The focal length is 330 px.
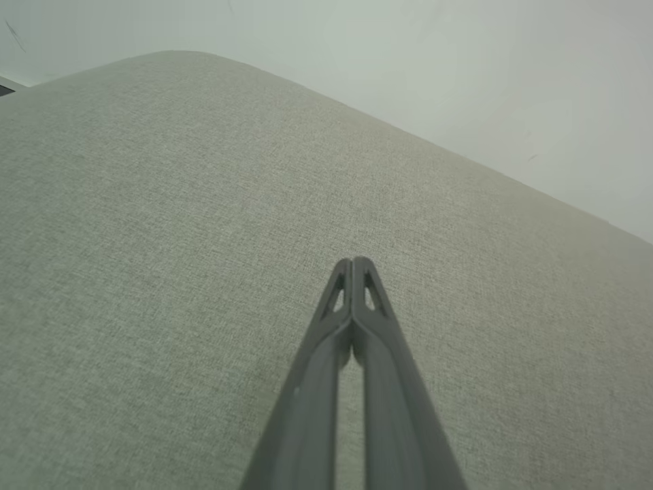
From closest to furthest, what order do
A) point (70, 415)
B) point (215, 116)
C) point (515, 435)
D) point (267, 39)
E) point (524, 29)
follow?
point (70, 415) < point (515, 435) < point (215, 116) < point (524, 29) < point (267, 39)

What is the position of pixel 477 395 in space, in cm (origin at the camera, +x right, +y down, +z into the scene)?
(8.7, 8.6, 18.0)

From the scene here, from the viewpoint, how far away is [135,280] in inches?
6.99

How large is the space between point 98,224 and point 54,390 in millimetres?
92

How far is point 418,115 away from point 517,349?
1.661 feet

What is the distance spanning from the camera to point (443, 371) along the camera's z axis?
184mm

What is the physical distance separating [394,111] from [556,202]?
0.326 metres

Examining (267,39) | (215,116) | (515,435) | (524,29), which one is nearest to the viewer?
(515,435)

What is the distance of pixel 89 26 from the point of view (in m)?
0.646

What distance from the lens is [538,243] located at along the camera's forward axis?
0.987 feet

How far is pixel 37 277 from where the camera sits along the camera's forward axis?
167 mm

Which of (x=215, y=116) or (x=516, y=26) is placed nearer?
(x=215, y=116)

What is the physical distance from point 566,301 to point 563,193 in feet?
1.586

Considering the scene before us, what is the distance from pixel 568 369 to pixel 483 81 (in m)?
0.510

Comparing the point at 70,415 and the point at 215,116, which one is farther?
the point at 215,116

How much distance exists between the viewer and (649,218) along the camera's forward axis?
0.605 metres

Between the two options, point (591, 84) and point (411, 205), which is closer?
point (411, 205)

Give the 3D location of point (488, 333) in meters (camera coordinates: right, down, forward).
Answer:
(0.107, 0.058, 0.208)

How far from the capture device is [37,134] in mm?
237

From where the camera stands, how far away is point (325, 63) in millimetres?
593

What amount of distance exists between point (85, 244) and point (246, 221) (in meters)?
0.088

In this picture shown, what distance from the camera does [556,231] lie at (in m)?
0.336

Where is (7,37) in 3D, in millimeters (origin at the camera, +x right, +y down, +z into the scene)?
(-662, -430, 698)
